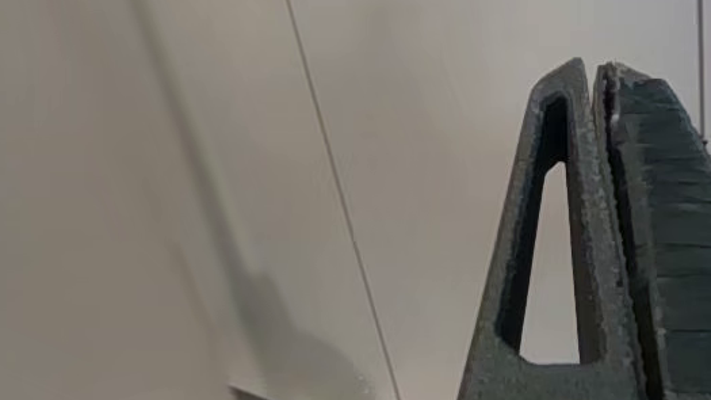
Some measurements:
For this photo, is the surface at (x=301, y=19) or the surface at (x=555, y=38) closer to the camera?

The surface at (x=555, y=38).

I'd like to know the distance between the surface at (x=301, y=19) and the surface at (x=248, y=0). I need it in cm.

4.9 cm.

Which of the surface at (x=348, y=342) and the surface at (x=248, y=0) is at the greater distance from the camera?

The surface at (x=348, y=342).

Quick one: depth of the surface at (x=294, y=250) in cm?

83.5 cm.

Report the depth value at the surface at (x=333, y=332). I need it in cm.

88.0 cm.

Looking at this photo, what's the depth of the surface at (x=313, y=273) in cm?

84.1 cm.

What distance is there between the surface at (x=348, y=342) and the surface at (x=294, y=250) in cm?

11.1 cm.

